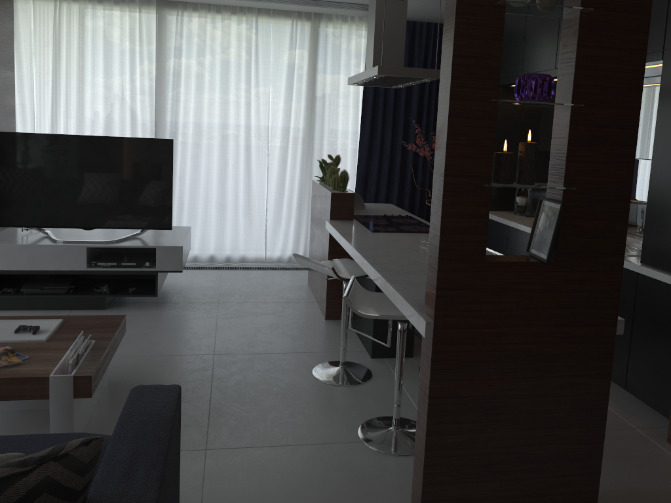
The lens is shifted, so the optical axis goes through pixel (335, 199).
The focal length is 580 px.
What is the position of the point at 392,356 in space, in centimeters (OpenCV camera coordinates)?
(36, 99, 366)

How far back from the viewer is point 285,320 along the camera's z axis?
14.1ft

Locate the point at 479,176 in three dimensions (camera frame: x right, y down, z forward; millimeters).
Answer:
(501, -81, 2009)

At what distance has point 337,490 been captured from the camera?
2.29 m

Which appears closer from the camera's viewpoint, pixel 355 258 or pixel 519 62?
pixel 355 258

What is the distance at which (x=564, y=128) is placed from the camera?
2.07m

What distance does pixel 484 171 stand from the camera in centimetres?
201

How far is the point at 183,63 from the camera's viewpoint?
564 cm

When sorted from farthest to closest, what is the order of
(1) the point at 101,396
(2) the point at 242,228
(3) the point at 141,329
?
(2) the point at 242,228 > (3) the point at 141,329 > (1) the point at 101,396

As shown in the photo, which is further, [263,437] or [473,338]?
[263,437]

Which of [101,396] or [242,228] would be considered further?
[242,228]

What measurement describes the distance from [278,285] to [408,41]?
9.09 ft

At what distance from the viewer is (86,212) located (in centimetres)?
436

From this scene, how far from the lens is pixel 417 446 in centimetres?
218

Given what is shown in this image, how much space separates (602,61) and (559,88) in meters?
0.16

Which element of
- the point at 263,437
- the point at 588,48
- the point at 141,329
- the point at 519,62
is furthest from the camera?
the point at 519,62

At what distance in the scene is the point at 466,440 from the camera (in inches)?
83.8

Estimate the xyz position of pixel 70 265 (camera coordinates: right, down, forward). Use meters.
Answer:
(-1.92, 0.48, 4.19)

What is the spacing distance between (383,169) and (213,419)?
369 cm

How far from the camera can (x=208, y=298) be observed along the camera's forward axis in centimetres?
474

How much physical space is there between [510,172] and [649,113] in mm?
2354

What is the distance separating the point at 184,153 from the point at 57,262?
6.10 ft

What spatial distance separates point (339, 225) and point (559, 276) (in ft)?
6.78
